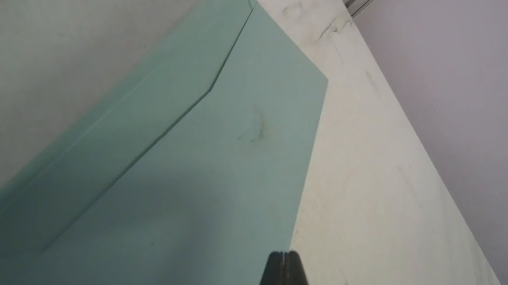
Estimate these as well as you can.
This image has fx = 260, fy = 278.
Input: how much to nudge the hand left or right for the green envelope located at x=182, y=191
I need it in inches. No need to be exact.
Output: 2 inches left
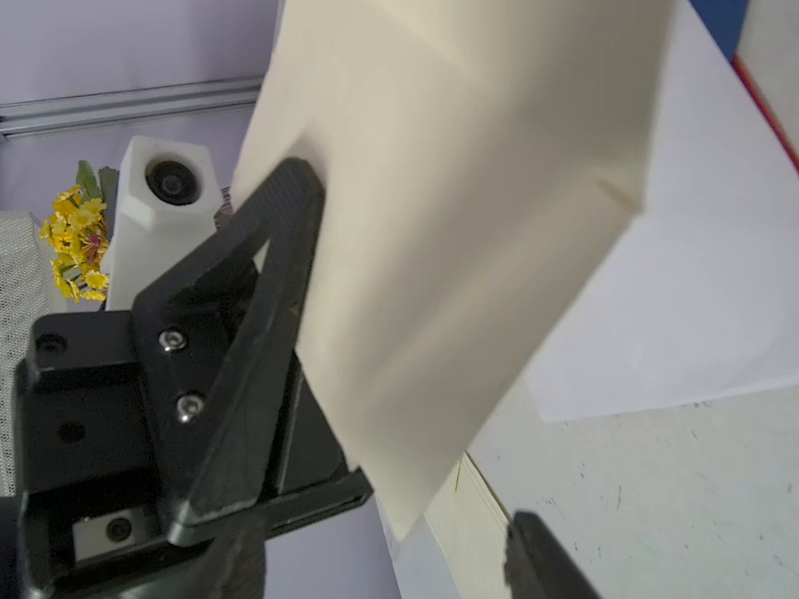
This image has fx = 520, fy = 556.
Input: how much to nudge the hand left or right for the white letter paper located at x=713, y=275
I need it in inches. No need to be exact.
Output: 4 inches right
